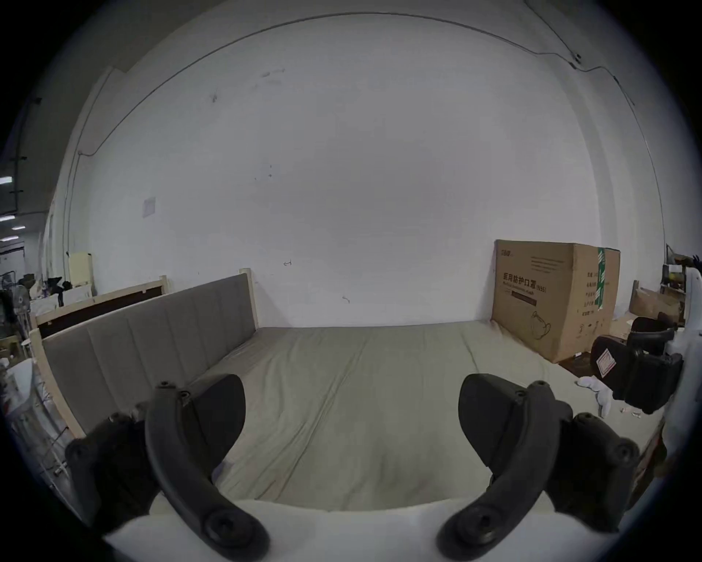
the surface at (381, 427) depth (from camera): 46 cm
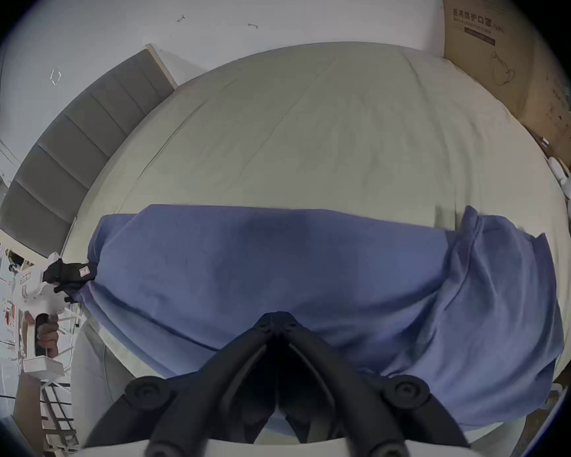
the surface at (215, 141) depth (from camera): 26 cm
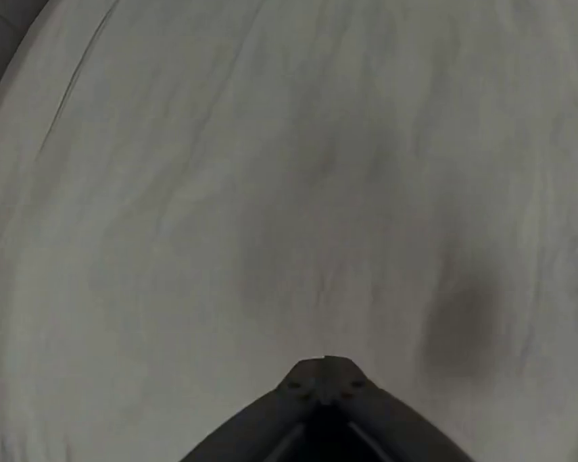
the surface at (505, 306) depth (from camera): 13 cm
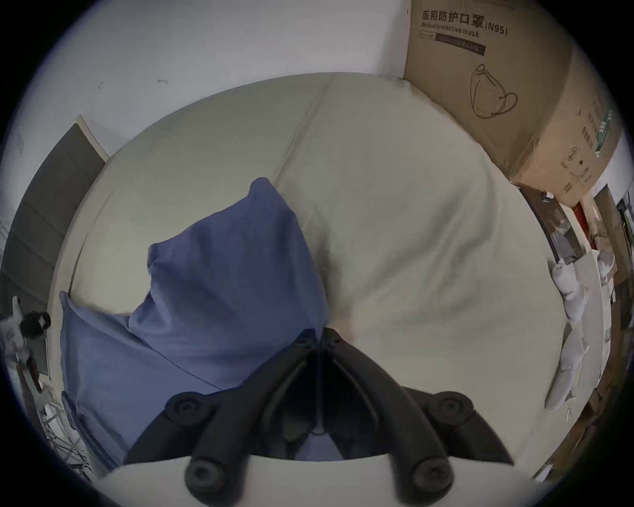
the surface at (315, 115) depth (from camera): 27 cm
